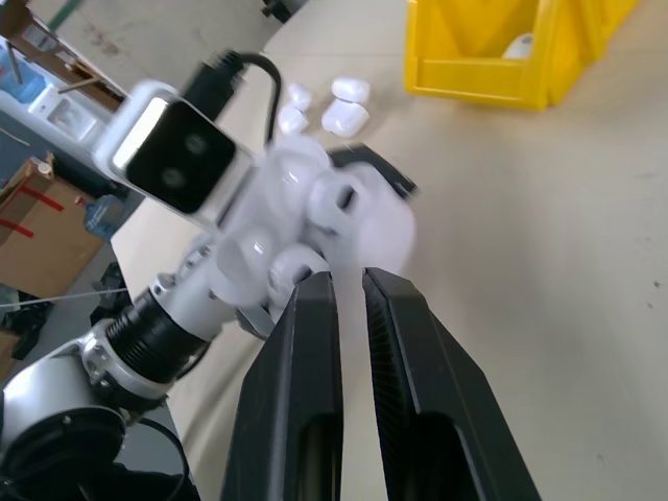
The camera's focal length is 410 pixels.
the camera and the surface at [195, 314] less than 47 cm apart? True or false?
true

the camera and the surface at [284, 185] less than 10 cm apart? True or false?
false

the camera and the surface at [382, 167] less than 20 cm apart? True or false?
true

